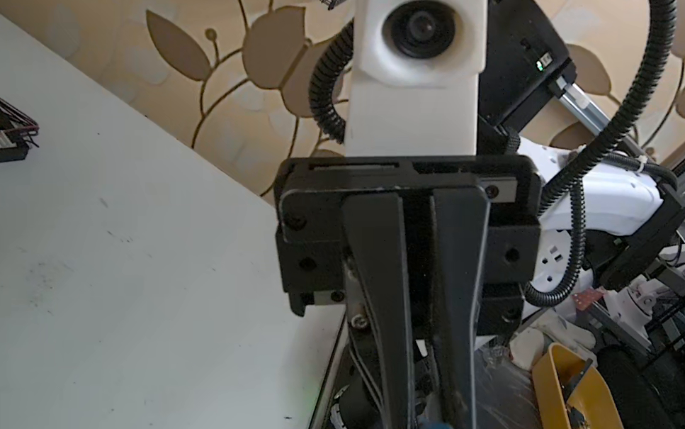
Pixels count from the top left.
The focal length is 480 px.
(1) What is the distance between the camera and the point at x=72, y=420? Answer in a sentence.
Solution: That's 45.0 centimetres.
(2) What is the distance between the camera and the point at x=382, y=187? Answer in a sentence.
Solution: That's 15.8 centimetres.
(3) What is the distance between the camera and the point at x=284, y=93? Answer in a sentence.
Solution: That's 75.5 centimetres.
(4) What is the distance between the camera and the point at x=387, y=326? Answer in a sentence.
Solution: That's 13.5 centimetres.
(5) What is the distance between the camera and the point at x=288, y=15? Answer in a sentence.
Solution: That's 69.9 centimetres.
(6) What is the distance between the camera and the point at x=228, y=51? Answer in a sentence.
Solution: That's 74.7 centimetres.
